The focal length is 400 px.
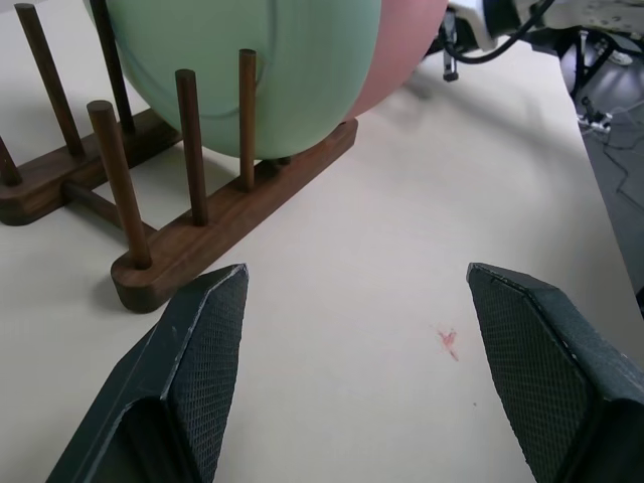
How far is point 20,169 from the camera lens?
0.21 m

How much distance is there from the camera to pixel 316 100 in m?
0.19

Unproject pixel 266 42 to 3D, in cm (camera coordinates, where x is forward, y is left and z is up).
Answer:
(17.6, 2.5, 9.0)

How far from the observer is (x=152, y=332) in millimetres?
69

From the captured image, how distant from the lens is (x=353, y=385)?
0.16m

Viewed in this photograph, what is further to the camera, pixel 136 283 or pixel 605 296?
pixel 605 296

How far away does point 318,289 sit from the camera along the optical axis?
0.20 metres

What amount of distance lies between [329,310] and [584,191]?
0.25 meters

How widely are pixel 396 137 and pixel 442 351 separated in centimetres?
20.0

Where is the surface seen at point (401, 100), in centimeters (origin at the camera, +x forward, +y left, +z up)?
(38.1, -7.7, 13.9)

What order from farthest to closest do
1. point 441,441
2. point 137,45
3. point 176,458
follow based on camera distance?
point 137,45
point 441,441
point 176,458

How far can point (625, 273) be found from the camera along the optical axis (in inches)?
9.61

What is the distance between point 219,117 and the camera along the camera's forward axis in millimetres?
221

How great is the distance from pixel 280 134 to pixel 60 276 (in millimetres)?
127

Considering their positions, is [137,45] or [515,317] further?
[137,45]

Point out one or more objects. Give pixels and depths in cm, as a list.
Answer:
- rack [230, 216]: 20.8 cm

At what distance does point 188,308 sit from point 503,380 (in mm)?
67

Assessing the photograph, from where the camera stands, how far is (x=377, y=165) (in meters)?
0.29
